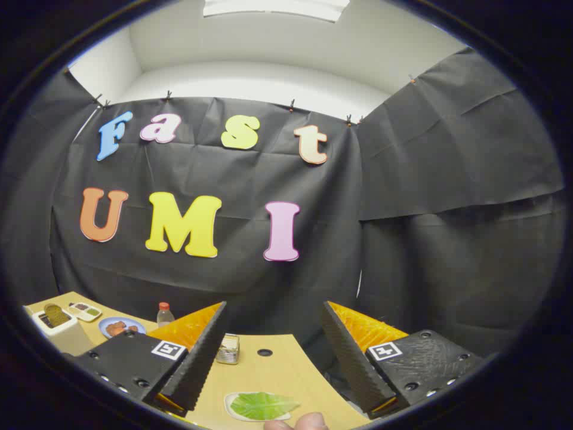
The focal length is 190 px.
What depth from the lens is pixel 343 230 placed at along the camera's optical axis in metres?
0.95

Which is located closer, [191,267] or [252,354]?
[252,354]

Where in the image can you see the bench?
(274, 373)

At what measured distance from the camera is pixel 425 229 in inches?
22.61

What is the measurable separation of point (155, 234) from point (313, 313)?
2.941 feet

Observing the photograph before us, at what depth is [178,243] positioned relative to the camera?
77.2 cm

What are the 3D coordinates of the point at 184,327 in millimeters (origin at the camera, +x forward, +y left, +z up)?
(88, 64, -82)

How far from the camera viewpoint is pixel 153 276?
692 millimetres

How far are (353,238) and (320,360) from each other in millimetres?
874

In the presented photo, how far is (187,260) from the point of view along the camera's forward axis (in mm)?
766

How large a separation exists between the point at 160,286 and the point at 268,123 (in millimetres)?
1127

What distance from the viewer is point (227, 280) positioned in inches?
31.12

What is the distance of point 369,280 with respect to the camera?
832 millimetres

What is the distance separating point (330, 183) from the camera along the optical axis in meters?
0.98

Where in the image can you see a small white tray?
(233, 410)

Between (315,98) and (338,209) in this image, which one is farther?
(315,98)

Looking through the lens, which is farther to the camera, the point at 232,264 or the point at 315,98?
the point at 315,98

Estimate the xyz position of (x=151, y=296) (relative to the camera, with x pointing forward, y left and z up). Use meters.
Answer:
(0.663, 0.638, -0.443)

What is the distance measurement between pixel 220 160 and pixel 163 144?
360 millimetres
